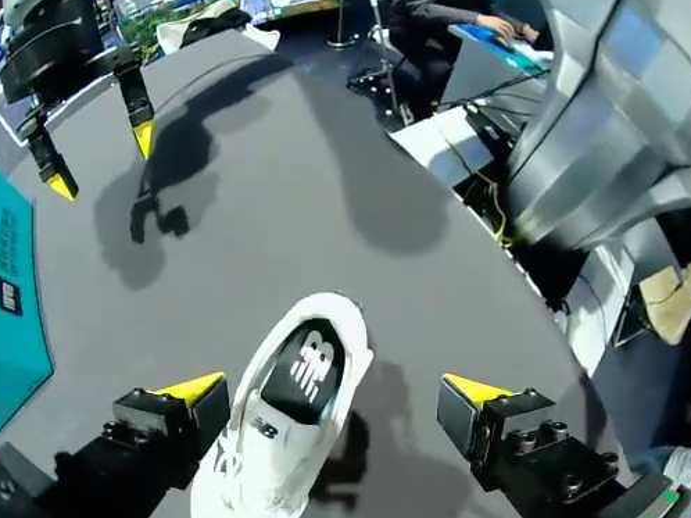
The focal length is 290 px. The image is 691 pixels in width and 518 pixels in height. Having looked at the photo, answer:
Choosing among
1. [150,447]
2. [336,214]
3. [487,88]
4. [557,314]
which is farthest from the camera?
[487,88]

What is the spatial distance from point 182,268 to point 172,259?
0.02 meters

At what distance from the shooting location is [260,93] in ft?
1.46

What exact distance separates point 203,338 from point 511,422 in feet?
0.98

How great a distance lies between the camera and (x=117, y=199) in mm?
340

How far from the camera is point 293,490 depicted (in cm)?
16.1

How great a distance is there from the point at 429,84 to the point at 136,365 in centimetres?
139.4

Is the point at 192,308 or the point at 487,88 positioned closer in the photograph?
the point at 192,308

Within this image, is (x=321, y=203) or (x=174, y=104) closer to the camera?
(x=321, y=203)

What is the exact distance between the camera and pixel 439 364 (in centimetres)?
29.1

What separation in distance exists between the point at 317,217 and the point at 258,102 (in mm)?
259

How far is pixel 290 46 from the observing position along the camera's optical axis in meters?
1.86

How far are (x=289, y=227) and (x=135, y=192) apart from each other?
0.25 m

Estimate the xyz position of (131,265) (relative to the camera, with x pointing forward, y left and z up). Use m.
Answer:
(0.303, 0.273, -0.005)

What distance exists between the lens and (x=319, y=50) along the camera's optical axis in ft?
6.05

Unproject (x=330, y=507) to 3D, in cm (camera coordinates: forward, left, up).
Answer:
(21.9, 1.6, -25.1)

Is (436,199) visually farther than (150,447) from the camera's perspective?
Yes

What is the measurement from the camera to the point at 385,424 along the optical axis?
262mm

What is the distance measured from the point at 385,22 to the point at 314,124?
1259 millimetres

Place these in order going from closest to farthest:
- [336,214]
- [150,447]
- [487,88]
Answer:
[150,447] → [336,214] → [487,88]

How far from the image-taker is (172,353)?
0.27m

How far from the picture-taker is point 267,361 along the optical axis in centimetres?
20.6

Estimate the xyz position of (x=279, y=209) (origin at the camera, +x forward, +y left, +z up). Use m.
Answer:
(0.350, 0.080, 0.061)
